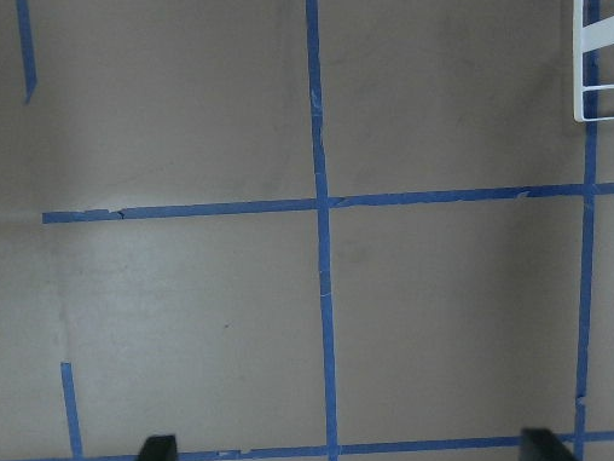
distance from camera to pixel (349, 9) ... 18.7in
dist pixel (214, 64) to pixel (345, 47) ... 4.4in
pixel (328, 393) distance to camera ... 20.8in
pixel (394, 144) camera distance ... 19.4in
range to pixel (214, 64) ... 18.9in
